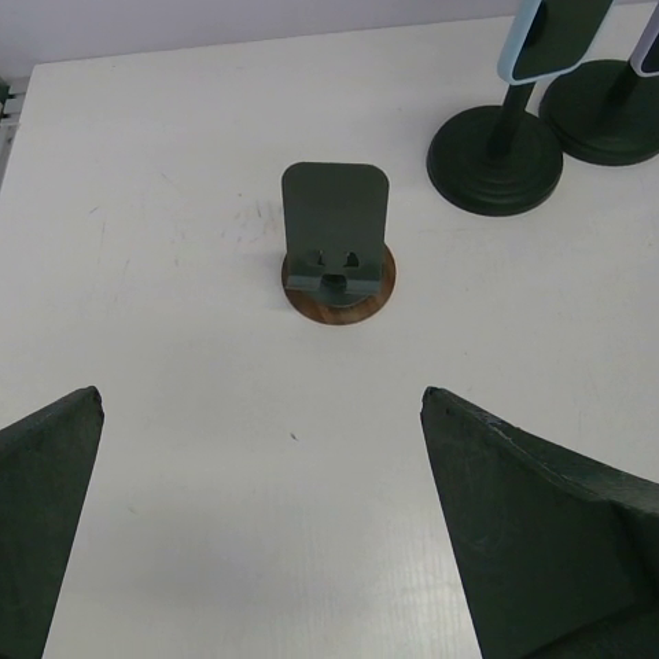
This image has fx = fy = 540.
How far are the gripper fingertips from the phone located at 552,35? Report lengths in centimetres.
Looks like 31.4 cm.
